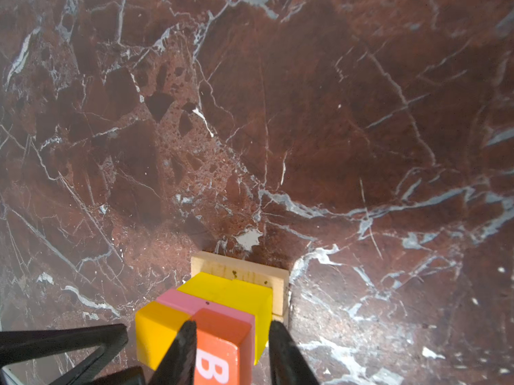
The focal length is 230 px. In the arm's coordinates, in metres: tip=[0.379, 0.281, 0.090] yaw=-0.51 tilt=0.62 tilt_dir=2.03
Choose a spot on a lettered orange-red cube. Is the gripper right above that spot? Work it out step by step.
Lettered orange-red cube: pixel (223, 347)
Spot straight below the gripper: (280, 268)
Gap right in the image ~ -0.005 m
Gap up in the image ~ -0.012 m
Image right, in the arm's axes = (cos(yaw), sin(yaw)) = (cos(-0.51), sin(-0.51)) = (0.873, -0.488)
Image up, in the arm's axes = (-sin(yaw), cos(yaw)) = (0.488, 0.873)
Move = gap right * image right + gap up * image up = -0.005 * (0.873, -0.488) + (-0.012) * (0.488, 0.873) = (-0.010, -0.008) m
Goal = tip + move = (0.379, 0.281) + (-0.010, -0.008) = (0.369, 0.273) m
Length of the move = sqrt((-0.010)**2 + (-0.008)**2) = 0.013 m
Lined up (within 0.02 m)? 0.013 < 0.02, so yes
